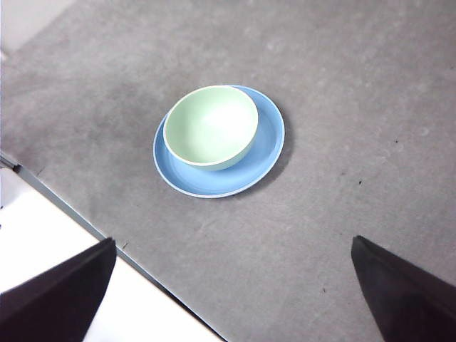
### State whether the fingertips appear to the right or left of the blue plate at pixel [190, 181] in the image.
Right.

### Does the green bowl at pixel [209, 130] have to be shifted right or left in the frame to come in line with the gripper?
Right.

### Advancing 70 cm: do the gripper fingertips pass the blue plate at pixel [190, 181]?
Yes.

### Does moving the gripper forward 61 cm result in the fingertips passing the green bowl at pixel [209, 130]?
Yes.

